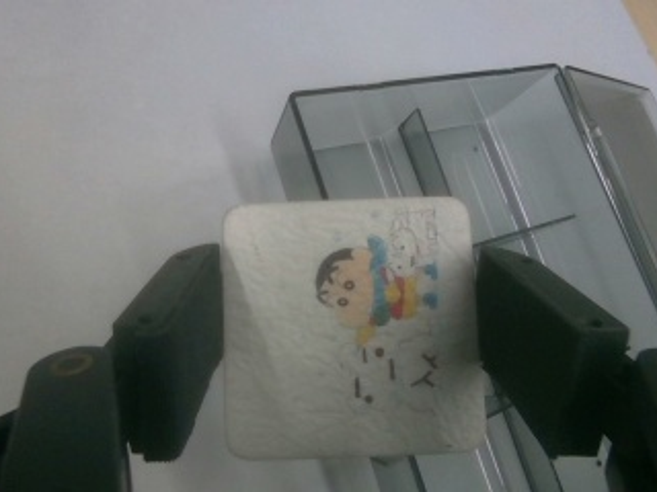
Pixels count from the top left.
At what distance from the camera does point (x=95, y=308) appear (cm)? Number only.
14.9
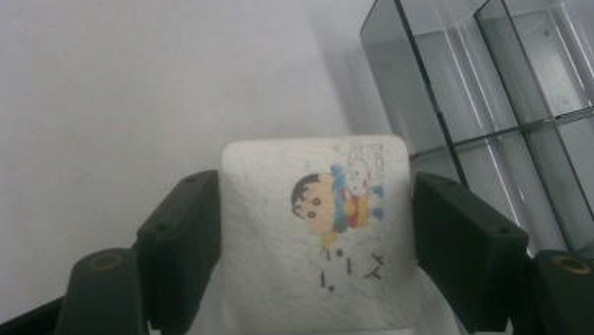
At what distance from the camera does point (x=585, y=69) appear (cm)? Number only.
17.7
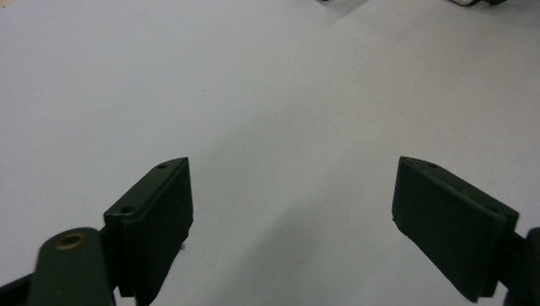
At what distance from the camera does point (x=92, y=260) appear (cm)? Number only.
5.5
